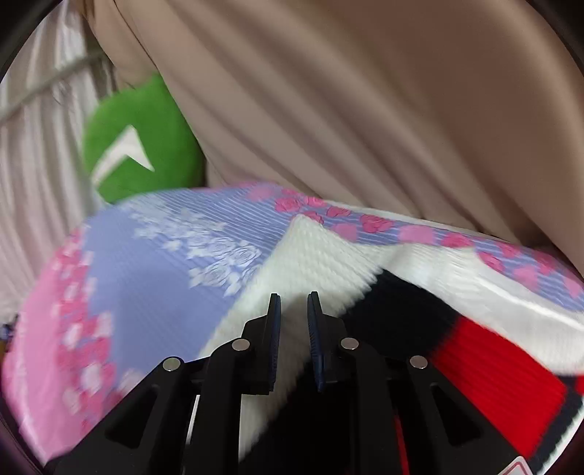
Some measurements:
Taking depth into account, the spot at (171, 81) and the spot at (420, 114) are 15.5in apart.
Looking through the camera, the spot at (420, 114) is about 5.8in away.
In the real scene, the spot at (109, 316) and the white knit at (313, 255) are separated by 9.4in, point to point.
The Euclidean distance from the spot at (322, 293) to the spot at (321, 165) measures 8.1in.
